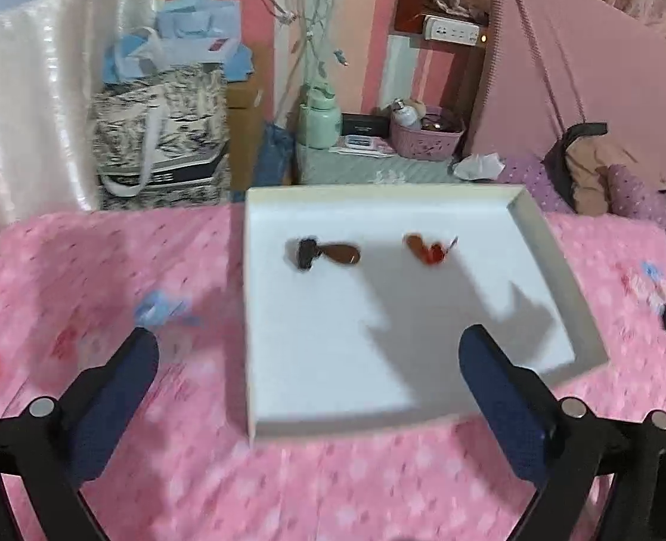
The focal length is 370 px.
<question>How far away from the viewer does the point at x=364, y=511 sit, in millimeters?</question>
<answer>Roughly 227 millimeters.</answer>
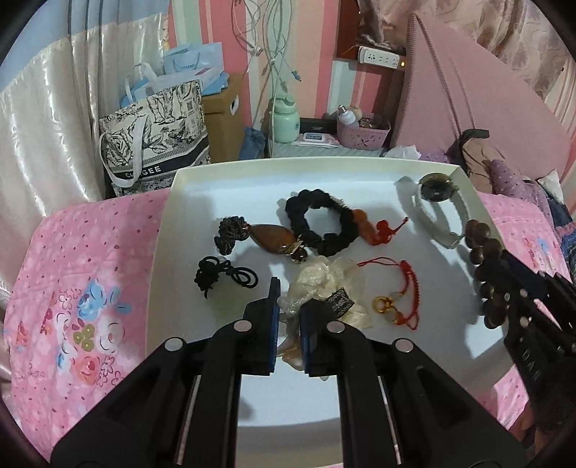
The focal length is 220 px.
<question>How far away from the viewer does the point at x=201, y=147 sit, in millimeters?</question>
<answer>Roughly 456 millimeters.</answer>
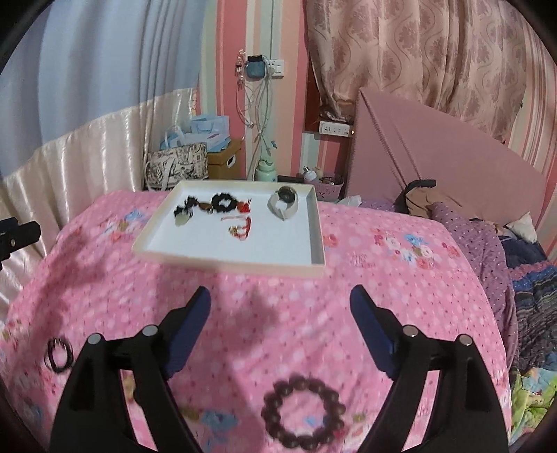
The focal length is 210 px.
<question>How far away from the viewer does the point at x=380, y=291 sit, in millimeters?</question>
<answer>Roughly 301 millimeters.</answer>
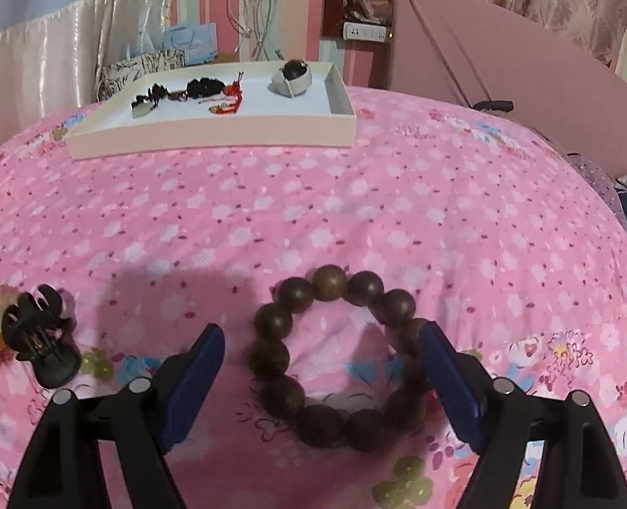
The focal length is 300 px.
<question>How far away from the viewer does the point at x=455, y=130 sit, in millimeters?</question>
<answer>Roughly 310 millimeters.</answer>
